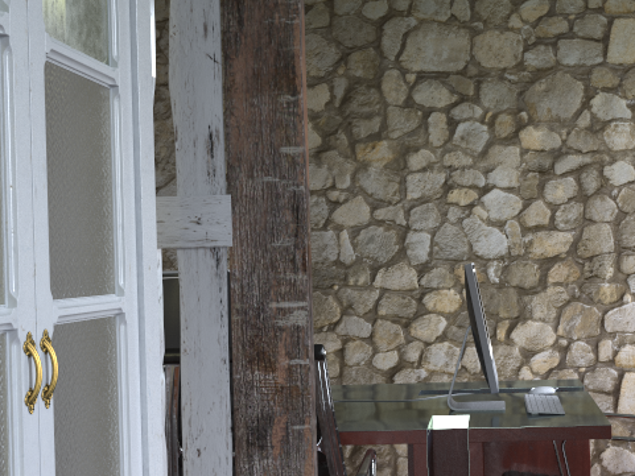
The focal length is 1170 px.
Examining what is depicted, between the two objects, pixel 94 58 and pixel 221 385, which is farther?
pixel 221 385

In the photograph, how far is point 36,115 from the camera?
1.87 meters

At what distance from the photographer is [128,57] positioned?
2348mm

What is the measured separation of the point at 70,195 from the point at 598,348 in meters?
3.81

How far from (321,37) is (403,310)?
1357 millimetres

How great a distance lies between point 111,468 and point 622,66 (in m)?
3.88

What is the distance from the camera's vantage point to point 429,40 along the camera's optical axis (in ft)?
18.2

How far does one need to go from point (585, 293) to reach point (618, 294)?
0.15 metres

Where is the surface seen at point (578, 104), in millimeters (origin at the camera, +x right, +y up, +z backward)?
(1231, 631, -5429)

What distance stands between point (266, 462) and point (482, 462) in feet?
3.04

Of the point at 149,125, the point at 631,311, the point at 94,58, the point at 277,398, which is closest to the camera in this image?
the point at 94,58

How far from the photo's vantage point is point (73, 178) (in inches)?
81.5

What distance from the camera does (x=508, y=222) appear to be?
18.0ft

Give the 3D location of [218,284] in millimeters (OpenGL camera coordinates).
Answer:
(-224, -106, -2729)

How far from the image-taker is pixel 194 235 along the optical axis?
8.96 ft

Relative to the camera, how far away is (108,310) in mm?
2196

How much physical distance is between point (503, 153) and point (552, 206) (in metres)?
0.34

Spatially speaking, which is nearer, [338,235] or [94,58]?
[94,58]

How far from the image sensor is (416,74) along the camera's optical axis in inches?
219

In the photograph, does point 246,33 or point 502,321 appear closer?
point 246,33

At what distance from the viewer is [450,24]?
5.52 metres

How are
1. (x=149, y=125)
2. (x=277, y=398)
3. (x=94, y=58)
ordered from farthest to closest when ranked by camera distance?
1. (x=277, y=398)
2. (x=149, y=125)
3. (x=94, y=58)

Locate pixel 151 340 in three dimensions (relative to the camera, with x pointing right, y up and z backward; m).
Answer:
(-0.33, -0.21, -2.39)
